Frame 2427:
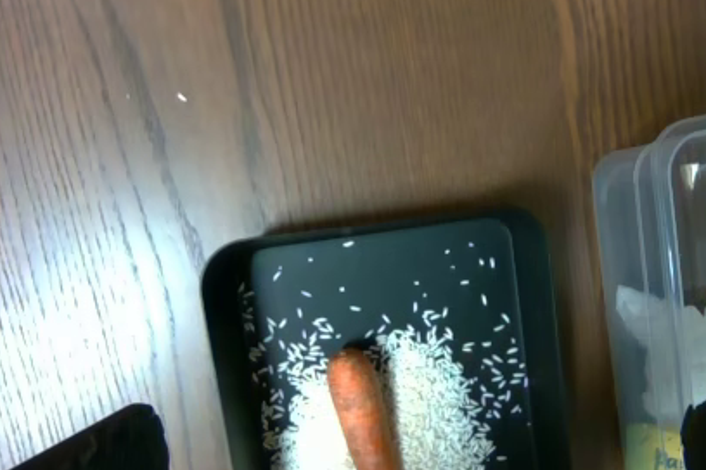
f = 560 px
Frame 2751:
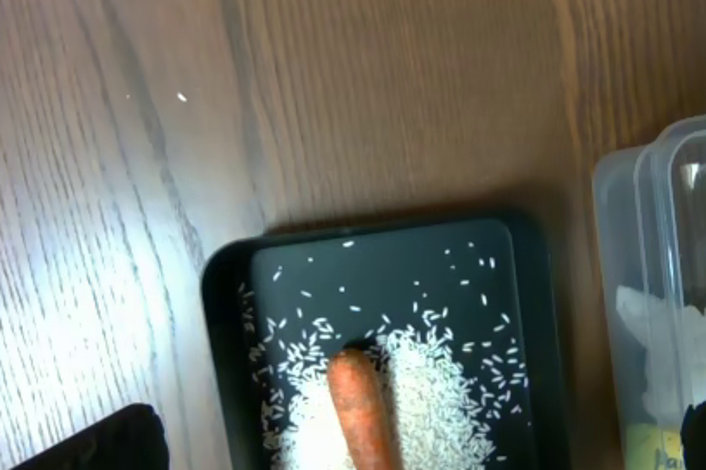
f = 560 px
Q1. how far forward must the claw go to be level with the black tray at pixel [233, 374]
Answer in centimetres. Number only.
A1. 18.5

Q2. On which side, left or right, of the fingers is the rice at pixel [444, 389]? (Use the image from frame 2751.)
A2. right

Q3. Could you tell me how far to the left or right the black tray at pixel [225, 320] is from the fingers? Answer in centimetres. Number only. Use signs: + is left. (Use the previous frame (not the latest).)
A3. 11.2

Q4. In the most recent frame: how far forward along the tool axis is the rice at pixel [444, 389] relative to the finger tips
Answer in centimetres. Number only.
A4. 20.1

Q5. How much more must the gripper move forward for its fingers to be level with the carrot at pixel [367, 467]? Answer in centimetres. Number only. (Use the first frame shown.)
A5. 16.1

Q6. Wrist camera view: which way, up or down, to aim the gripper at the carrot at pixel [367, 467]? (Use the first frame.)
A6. down

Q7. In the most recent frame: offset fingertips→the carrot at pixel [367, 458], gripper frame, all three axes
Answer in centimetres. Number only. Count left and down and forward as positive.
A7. (3.0, 18.6, 16.3)

